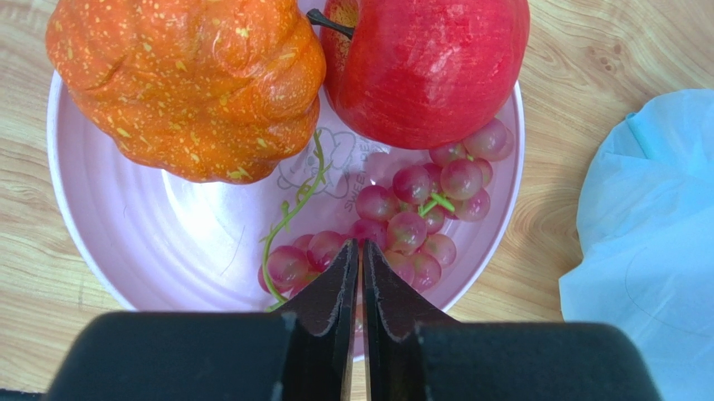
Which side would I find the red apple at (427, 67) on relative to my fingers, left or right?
right
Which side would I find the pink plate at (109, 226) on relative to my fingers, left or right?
left
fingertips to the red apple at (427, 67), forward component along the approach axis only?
~1.8 centimetres
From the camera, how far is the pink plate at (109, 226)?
~15.0 centimetres
